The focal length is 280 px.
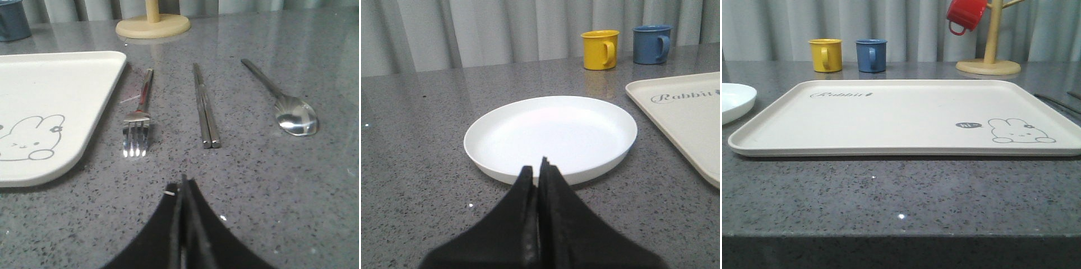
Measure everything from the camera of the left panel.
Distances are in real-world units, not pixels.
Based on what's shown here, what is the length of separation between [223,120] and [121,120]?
0.099m

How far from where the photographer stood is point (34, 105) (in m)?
0.303

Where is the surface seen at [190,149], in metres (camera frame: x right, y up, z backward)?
(0.010, -0.018, -0.228)

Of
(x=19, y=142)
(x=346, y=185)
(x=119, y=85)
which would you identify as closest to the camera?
(x=346, y=185)

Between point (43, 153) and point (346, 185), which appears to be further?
point (43, 153)

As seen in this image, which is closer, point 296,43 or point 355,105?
point 355,105

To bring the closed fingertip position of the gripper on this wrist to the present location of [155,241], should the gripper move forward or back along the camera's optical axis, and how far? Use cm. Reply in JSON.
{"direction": "back", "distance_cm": 4.4}

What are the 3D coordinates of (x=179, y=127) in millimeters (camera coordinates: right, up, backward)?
(2, 1, -255)

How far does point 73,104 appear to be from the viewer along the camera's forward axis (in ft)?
0.988

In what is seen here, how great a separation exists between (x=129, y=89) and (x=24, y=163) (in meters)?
0.144

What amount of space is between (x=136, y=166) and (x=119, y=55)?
0.231 meters

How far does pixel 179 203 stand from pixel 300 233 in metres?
0.102

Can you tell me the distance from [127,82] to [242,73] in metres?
0.145

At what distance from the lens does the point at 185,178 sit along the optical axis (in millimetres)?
192

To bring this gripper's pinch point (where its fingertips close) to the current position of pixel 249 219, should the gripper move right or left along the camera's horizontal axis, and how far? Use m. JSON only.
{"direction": "right", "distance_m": 0.040}

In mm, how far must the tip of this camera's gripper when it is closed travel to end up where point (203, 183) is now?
81

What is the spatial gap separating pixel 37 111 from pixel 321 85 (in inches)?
12.16

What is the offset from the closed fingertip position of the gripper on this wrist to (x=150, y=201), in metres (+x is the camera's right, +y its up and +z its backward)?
(-0.021, -0.017, -0.069)

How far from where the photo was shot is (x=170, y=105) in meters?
0.291

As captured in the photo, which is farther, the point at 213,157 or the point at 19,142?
the point at 19,142

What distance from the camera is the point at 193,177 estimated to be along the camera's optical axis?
0.201m

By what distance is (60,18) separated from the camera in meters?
0.644

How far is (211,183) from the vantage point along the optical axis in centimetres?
19.5

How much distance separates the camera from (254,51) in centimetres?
41.2

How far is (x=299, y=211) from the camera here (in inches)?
6.75

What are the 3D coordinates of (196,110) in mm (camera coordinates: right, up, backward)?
(19, 18, -280)

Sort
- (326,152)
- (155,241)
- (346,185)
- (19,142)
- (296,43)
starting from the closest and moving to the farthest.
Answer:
1. (155,241)
2. (346,185)
3. (326,152)
4. (19,142)
5. (296,43)
